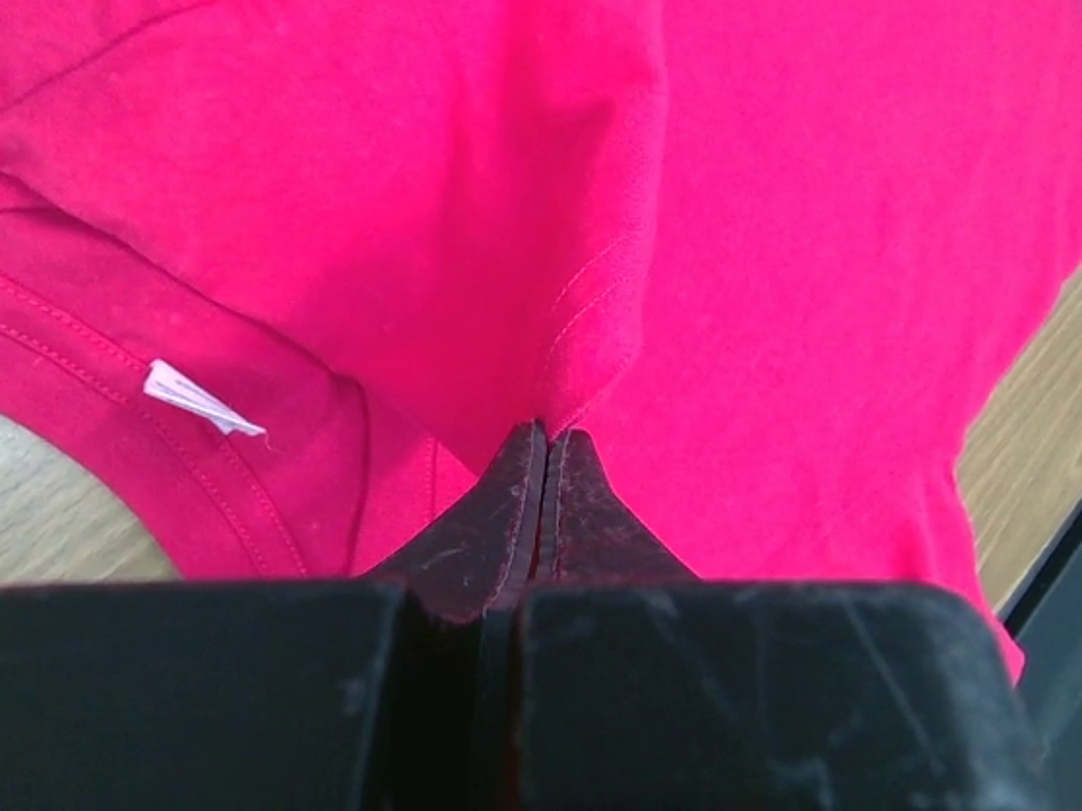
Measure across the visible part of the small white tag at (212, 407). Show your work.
Physical size ≈ 3.0 cm
Endpoints: (149, 375), (263, 433)
Size in pixels = √((263 − 149)² + (433 − 375)²) = 128 px
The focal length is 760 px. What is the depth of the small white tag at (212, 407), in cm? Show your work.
Distance = focal length × physical size / size in pixels = 760 × 3.0 / 128 = 17.8 cm
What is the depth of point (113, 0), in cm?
16.5
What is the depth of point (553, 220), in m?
0.19
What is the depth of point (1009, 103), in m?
0.35
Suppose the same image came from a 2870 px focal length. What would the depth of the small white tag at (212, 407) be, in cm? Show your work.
Distance = focal length × physical size / size in pixels = 2870 × 3.0 / 128 = 67.3 cm
